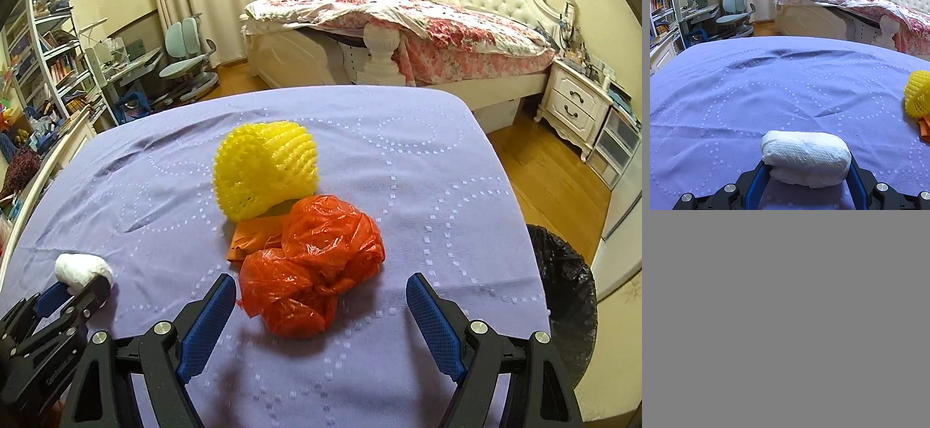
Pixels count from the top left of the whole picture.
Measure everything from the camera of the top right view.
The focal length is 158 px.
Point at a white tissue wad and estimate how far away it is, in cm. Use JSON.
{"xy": [805, 158], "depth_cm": 9.5}
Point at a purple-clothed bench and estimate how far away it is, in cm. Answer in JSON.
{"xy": [780, 88], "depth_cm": 20.0}
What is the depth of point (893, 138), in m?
0.150
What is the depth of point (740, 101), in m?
0.184
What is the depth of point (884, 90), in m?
0.203
